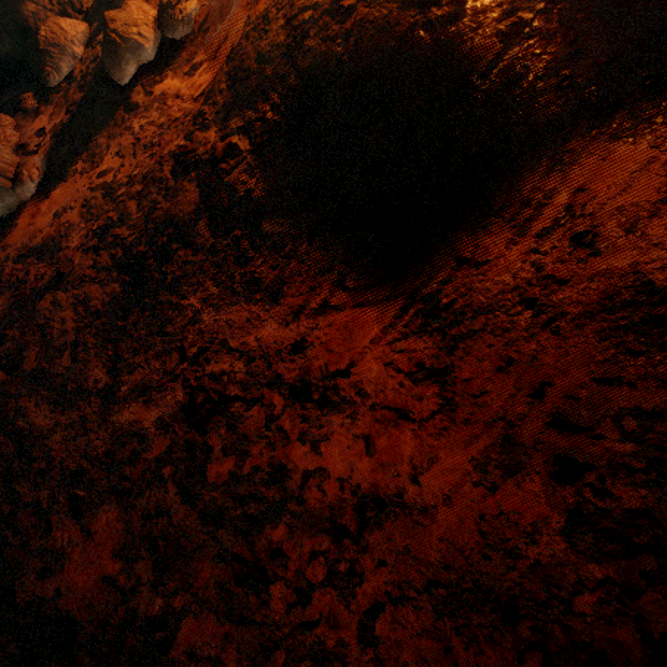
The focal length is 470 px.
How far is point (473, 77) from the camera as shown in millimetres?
1300

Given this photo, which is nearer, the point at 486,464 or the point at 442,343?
the point at 486,464

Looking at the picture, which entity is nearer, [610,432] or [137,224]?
[610,432]

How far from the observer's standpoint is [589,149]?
114 centimetres

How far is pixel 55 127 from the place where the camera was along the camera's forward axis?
257cm

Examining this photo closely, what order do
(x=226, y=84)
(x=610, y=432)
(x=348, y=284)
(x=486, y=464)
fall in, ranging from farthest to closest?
(x=226, y=84) → (x=348, y=284) → (x=486, y=464) → (x=610, y=432)

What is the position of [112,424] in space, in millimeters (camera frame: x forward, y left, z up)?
(1570, 749, -306)

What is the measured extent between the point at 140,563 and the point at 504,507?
3.10ft

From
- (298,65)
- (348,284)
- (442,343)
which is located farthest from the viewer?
(298,65)

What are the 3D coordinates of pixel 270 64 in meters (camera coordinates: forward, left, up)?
(1.75, 0.25, 1.03)

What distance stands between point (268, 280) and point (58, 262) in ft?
3.92

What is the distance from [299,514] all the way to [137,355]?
85cm

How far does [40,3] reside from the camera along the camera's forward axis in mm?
2752

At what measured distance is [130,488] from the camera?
1.41 metres

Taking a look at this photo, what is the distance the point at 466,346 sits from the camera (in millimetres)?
1178

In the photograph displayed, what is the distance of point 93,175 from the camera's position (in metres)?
2.25

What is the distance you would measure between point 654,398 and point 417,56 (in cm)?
112

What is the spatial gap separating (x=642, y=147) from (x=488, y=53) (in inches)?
19.6

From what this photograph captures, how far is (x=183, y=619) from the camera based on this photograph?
117 cm

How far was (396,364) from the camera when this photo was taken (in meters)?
1.26

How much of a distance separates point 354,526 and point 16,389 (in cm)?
144

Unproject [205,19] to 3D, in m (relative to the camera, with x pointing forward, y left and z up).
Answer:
(2.26, 0.64, 1.57)

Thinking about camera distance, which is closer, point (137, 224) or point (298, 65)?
point (298, 65)
